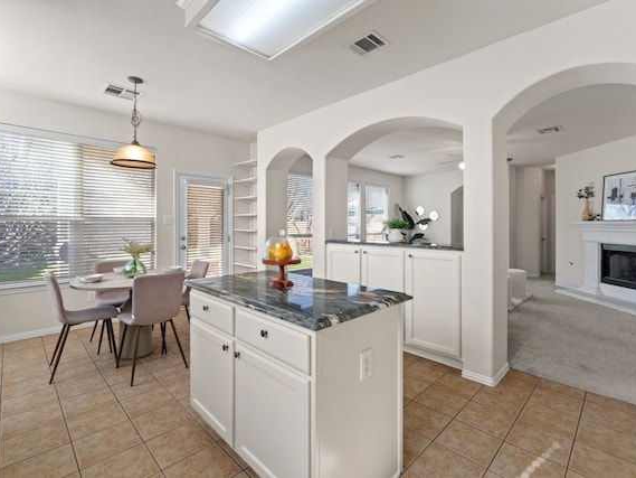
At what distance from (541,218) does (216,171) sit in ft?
25.6

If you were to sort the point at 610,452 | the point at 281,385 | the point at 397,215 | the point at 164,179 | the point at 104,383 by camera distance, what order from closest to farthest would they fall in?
1. the point at 281,385
2. the point at 610,452
3. the point at 104,383
4. the point at 164,179
5. the point at 397,215

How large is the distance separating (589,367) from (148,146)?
5622mm

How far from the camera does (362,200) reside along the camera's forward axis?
7882 mm

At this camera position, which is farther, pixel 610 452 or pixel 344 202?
pixel 344 202

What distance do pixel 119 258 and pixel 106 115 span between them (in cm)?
184

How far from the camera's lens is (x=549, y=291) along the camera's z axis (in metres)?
5.93

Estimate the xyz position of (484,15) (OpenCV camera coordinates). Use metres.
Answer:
(1.13, -1.51, 2.20)

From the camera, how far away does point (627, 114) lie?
4202 mm

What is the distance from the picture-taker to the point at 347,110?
3693 mm

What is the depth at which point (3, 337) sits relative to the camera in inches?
146

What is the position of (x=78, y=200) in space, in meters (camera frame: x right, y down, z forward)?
(-2.94, -0.47, 4.17)

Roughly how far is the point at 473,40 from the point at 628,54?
0.97m

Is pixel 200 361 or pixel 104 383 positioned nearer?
pixel 200 361

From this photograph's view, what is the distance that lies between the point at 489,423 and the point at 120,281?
3.17 metres

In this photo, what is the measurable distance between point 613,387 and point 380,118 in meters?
3.01

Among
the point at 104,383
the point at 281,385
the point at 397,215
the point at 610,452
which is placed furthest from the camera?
the point at 397,215

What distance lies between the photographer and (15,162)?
377cm

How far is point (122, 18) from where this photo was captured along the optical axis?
7.67 feet

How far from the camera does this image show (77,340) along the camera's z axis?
374cm

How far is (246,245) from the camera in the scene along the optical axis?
574 centimetres

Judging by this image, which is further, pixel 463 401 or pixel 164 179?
pixel 164 179

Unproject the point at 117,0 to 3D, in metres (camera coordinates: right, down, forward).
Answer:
(-1.28, -1.52, 2.15)
